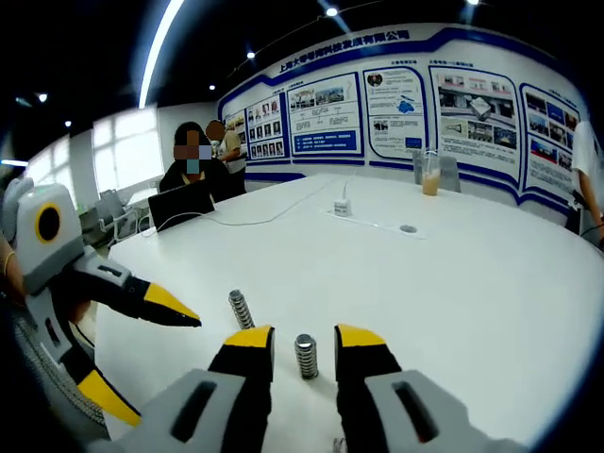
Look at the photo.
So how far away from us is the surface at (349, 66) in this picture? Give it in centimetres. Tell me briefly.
The depth of the surface at (349, 66) is 168.3 cm.
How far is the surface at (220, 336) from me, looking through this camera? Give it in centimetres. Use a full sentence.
The camera is separated from the surface at (220, 336) by 18.5 cm.
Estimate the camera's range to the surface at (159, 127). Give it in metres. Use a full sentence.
Along the camera's viewing axis, the surface at (159, 127) is 3.068 m out.
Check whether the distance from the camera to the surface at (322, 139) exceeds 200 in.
Nope.
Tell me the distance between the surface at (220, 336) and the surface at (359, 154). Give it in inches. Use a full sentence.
The actual distance between the surface at (220, 336) and the surface at (359, 154) is close to 93.1 in.
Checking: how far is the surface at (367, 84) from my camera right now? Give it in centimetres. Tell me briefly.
The surface at (367, 84) sits 167.7 cm from the camera.
